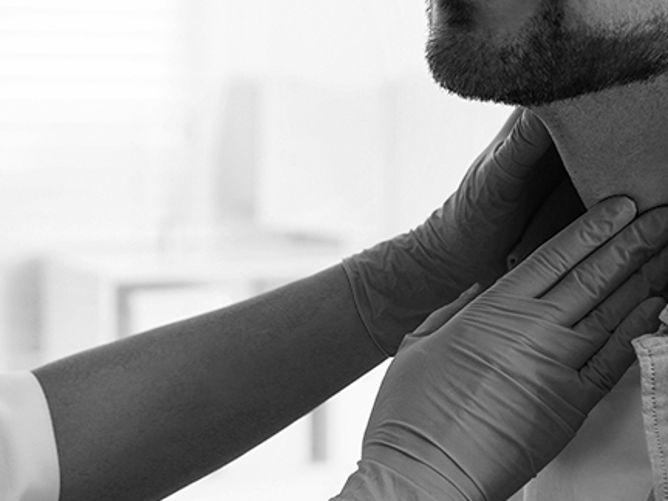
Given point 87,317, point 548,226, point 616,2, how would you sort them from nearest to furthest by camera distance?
point 616,2 < point 548,226 < point 87,317

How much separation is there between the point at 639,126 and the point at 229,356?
493mm

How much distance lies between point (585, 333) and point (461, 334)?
4.4 inches

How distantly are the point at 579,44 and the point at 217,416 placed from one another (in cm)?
55

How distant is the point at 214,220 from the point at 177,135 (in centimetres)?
24

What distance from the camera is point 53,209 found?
2845 millimetres

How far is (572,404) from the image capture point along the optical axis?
1030 millimetres

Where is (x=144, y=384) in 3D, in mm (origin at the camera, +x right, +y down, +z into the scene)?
(-200, 141, 1237)

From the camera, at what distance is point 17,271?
2.84m

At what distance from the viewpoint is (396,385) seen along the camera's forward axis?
109 centimetres

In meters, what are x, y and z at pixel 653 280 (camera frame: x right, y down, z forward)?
(0.29, 0.03, 1.07)

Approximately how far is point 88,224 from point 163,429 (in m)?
1.72

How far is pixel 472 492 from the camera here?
1.00 m

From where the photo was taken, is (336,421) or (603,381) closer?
(603,381)

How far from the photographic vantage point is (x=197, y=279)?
2641 millimetres

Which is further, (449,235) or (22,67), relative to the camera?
(22,67)

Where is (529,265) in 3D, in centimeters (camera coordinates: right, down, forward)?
(18, 1, 109)

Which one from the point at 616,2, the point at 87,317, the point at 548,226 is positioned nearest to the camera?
the point at 616,2

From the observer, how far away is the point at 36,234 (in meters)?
2.84

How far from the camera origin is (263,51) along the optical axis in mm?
2977

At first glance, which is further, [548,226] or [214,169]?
[214,169]

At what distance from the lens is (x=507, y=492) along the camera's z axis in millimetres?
1027

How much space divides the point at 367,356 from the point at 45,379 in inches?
13.9
